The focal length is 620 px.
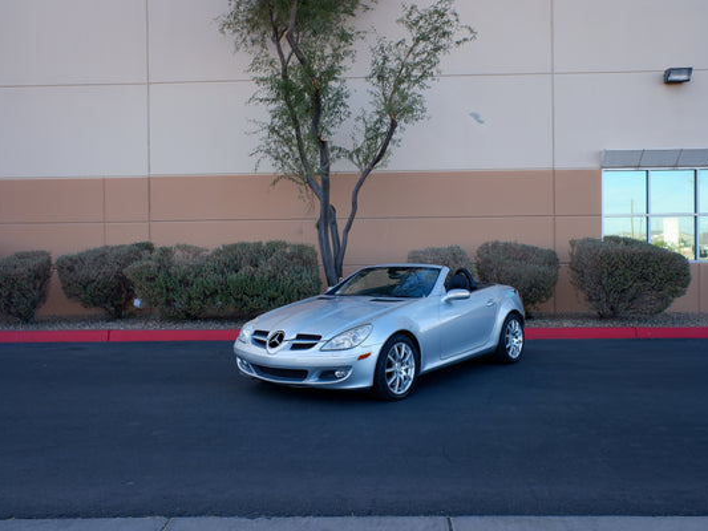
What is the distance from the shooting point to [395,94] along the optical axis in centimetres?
1120

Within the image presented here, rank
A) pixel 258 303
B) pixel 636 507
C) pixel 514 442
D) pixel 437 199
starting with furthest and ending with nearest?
pixel 437 199
pixel 258 303
pixel 514 442
pixel 636 507

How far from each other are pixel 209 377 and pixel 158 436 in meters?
2.23

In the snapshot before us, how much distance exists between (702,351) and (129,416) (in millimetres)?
7760

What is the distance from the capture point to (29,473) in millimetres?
4414

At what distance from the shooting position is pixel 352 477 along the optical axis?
13.9 feet

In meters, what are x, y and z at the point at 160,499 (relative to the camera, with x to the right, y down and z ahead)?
(-1.21, 1.46, 3.92)

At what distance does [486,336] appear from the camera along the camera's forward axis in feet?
24.7

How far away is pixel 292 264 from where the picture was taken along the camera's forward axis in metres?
11.3

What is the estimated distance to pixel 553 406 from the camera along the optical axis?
5.93 m

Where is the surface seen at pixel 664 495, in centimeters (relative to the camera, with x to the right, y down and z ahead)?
(194, 144, 384)

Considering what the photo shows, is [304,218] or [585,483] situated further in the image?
[304,218]

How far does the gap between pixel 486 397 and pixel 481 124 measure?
7998mm

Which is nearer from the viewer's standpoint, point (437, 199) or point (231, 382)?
point (231, 382)

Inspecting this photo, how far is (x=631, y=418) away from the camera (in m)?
5.51

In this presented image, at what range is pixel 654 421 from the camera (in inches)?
214

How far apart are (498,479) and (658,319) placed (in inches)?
349

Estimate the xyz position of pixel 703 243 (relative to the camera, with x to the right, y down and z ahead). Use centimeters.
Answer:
(730, -46, 1282)

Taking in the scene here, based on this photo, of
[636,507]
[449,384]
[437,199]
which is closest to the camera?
[636,507]

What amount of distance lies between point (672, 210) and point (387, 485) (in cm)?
1121

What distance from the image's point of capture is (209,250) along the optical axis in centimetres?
1253

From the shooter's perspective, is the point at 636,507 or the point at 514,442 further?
the point at 514,442

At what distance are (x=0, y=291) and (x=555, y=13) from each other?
12.1 meters
